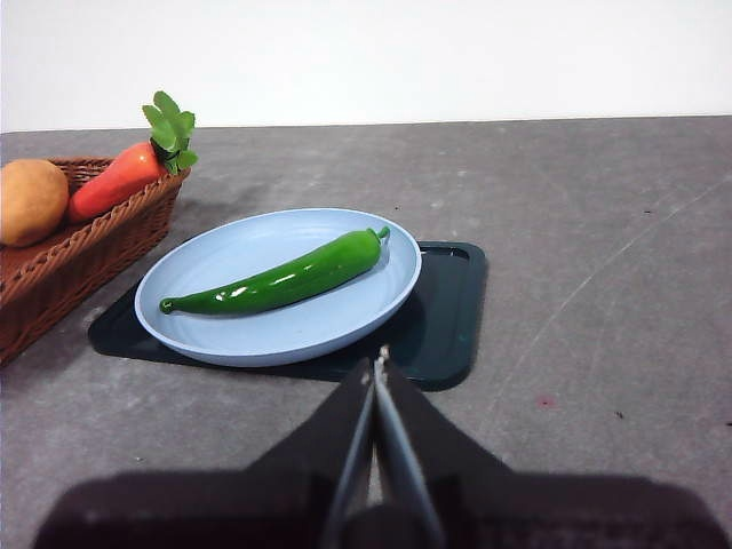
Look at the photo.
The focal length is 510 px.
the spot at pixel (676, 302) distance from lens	339 millimeters.
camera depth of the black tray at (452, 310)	350 millimeters.
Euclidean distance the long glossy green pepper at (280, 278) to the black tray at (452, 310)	119 millimeters.
